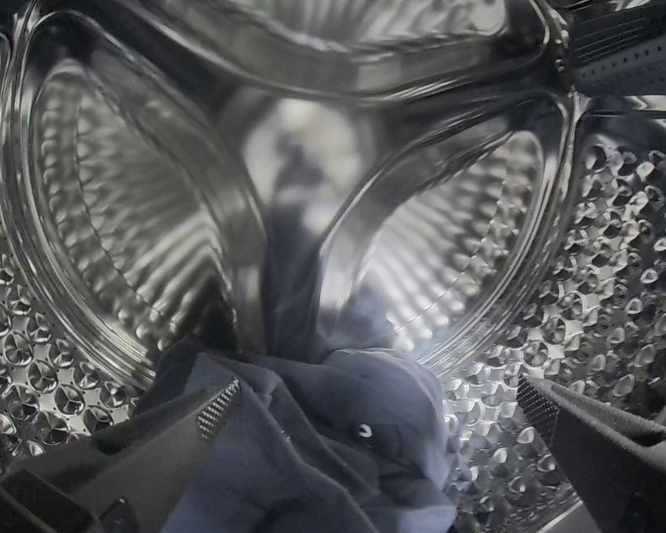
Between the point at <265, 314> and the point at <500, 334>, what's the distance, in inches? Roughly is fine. about 9 in
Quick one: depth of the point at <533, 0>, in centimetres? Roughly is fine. about 15 cm
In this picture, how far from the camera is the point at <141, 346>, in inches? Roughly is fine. about 10 in
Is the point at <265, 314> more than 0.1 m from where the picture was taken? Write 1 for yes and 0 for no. 1
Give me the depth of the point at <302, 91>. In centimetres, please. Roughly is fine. about 17 cm
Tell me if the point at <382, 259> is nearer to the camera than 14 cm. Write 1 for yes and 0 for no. 0
